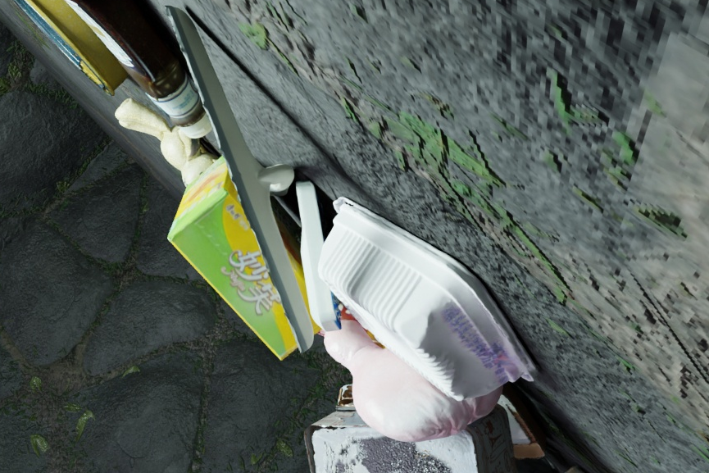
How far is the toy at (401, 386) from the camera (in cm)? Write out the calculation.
Edge pixels: (323, 333), (492, 411)
Real span ≈ 15.6 cm
Apparent span = √((492 − 323)² + (411 − 333)²) = 186 px
Focal length ≈ 750 px
Distance from the camera = focal length × real span ÷ apparent span = 750 × 15.6 ÷ 186 = 62.9 cm
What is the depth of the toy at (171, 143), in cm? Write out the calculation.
Edge pixels: (125, 99), (203, 173)
Real span ≈ 13.6 cm
Apparent span = √((203 − 125)² + (173 − 99)²) = 108 px
Distance from the camera = focal length × real span ÷ apparent span = 750 × 13.6 ÷ 108 = 94.4 cm
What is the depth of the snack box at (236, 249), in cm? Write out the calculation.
Edge pixels: (177, 209), (296, 347)
Real span ≈ 18.3 cm
Apparent span = √((296 − 177)² + (347 − 209)²) = 182 px
Distance from the camera = focal length × real span ÷ apparent span = 750 × 18.3 ÷ 182 = 75.4 cm
